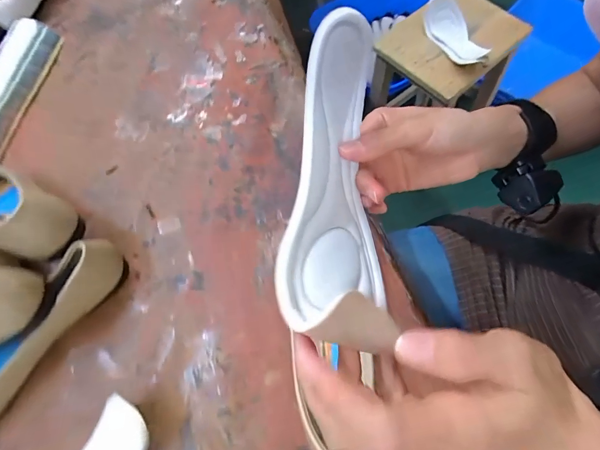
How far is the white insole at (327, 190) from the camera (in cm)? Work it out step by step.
Opposite edges: (318, 25), (333, 307)
True size ≈ 18.2 cm
Apparent size = √((333 − 318)² + (307 − 25)²) = 282 px
Focal length ≈ 330 px
Depth = focal length × true size / apparent size = 330 × 18.2 / 282 = 21.3 cm
